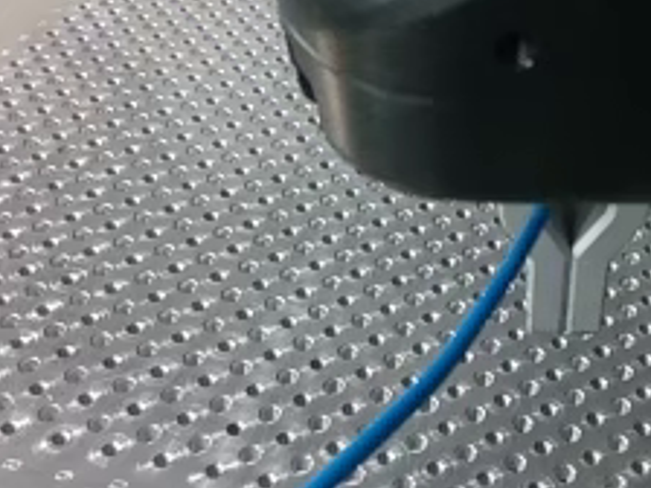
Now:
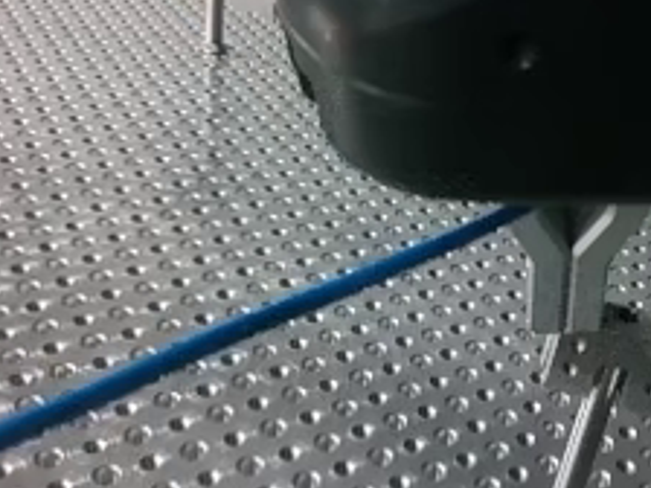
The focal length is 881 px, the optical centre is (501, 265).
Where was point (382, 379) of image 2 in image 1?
out of view
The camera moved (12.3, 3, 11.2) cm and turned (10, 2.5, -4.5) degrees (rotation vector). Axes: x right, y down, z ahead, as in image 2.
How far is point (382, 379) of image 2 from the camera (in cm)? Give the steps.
In image 1: out of view, so can't triangulate
Depth by eye ≈ 35.5 cm
